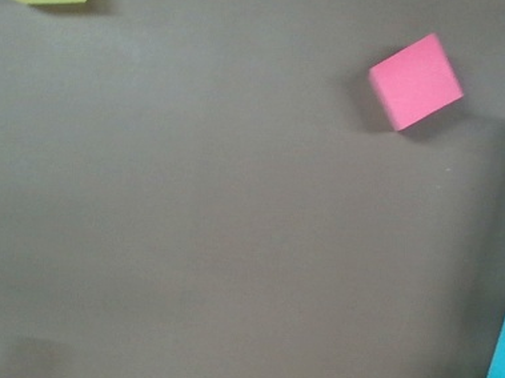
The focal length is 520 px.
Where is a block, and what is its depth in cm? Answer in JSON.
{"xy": [416, 81], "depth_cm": 43.5}
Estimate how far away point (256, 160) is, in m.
0.52
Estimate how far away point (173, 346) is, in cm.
56.9
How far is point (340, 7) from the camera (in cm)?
48.7
